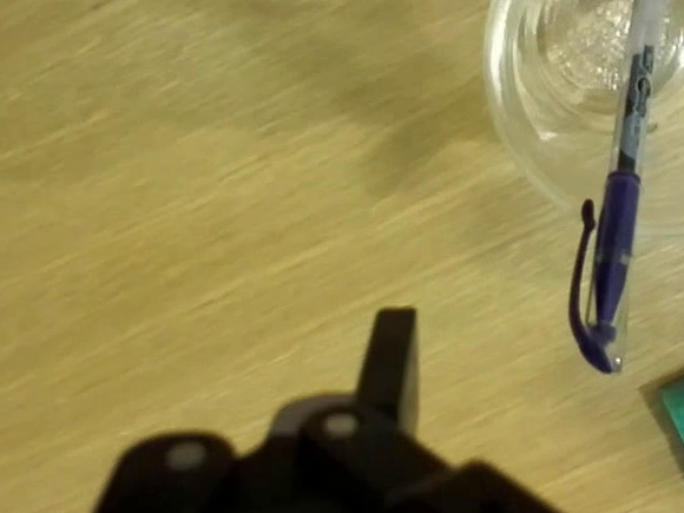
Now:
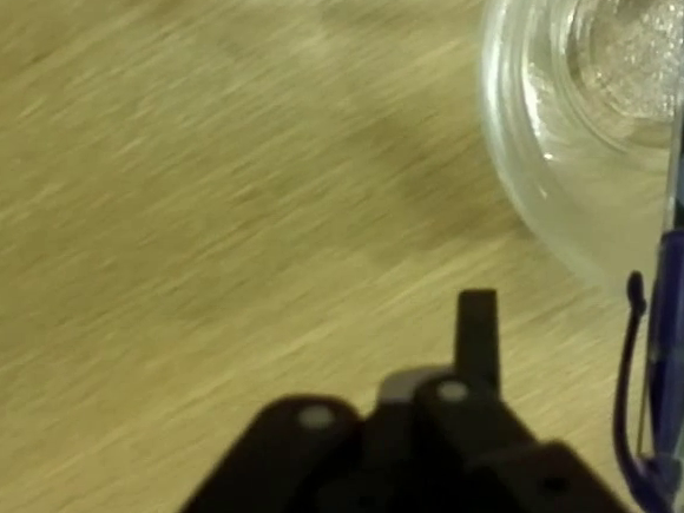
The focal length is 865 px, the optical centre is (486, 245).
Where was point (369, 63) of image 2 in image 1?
[377, 29]
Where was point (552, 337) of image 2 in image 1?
[507, 263]
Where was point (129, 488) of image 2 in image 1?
[145, 375]
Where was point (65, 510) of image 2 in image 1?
[87, 392]
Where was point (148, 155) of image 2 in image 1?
[186, 92]
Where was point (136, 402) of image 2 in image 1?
[157, 302]
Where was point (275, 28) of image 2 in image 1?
out of view
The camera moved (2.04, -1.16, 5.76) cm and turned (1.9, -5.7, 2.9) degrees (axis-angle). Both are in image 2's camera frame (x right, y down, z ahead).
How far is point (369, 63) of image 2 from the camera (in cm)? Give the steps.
In image 1: (377, 29)
Lens distortion: small
With the camera's turn undone = (377, 29) rotated by (-1.9, 5.7, -2.9) degrees = (454, 64)
Parallax in x = 454 - 369 = 85 px
Pixels from centre = 454 - 486 = -32 px
Depth = (focal length × move right - pixels from centre × move ahead) / parallax = (865 × 2.04 - (-32) × 5.76) / 85 = (1764.6 - (-184.32)) / 85 = 1948.92 / 85 = 22.9 cm
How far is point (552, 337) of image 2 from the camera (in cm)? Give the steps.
In image 1: (507, 263)
Lens distortion: small
With the camera's turn undone = (507, 263) rotated by (-1.9, 5.7, -2.9) degrees = (595, 289)
Parallax in y = 289 - 337 = -48 px
Pixels from centre = 289 - 245 = 44 px
Depth = (focal length × move down - pixels from centre × move ahead) / parallax = (865 × (-1.16) - 44 × 5.76) / (-48) = (-1003.4 - 253.44) / (-48) = -1256.84 / (-48) = 26.2 cm
